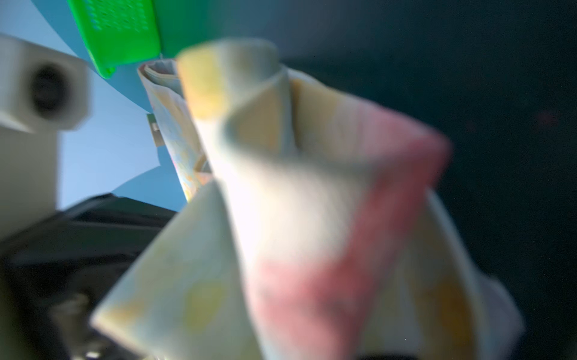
Quick one: depth of the point at (86, 295)?
7.8 centimetres
What distance is the point at (62, 25) from the camera at?
43.6 centimetres
Tell me the distance from the viewpoint to the point at (292, 271).
6.2 centimetres
